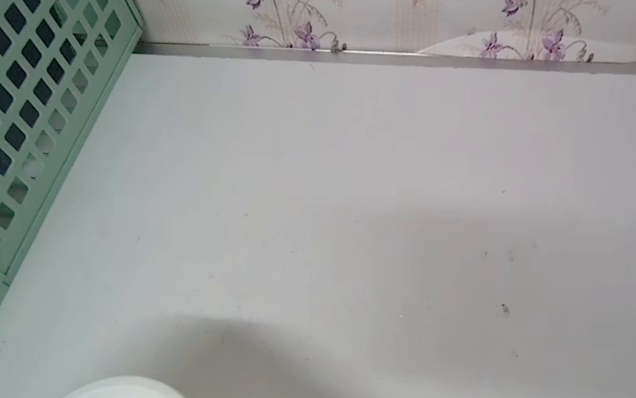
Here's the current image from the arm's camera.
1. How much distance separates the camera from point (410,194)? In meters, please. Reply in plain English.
I'd estimate 0.344 metres.
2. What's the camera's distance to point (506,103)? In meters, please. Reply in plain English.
0.382 metres.
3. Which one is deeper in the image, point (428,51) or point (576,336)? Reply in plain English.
My answer is point (428,51).
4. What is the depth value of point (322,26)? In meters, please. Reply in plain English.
I'd estimate 0.473 metres.
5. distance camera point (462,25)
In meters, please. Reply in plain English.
That's 0.442 metres.
